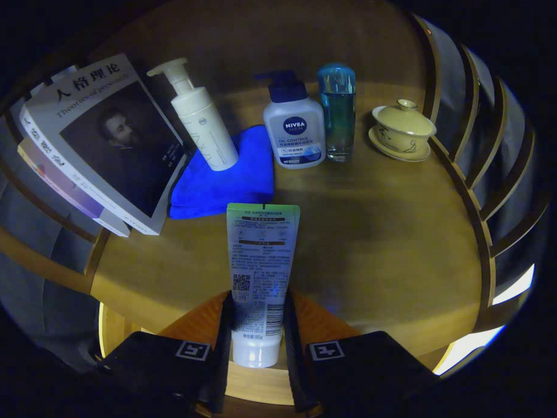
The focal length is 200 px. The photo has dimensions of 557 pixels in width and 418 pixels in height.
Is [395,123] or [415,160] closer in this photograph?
[395,123]

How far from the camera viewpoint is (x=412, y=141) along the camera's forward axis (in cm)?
18.1

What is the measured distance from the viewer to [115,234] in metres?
0.242

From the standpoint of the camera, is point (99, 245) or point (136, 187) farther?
point (99, 245)

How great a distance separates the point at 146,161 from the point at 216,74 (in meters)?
0.170

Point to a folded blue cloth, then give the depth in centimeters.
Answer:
(233, 182), 22.1 centimeters

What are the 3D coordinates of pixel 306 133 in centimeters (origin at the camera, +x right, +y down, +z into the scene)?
(3.0, -8.9, 19.0)

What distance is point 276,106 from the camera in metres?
0.165

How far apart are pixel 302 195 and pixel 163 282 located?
0.646ft

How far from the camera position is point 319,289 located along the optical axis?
0.513 feet

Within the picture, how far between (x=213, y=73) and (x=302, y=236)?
0.896ft

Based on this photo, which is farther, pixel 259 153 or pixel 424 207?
pixel 259 153

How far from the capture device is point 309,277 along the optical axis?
0.165 metres

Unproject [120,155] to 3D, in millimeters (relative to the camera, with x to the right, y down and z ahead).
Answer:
(-173, -70, 160)

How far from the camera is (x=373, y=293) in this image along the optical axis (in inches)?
5.65

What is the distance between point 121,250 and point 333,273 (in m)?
0.291

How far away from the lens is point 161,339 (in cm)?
5.6

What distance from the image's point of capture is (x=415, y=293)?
0.430ft
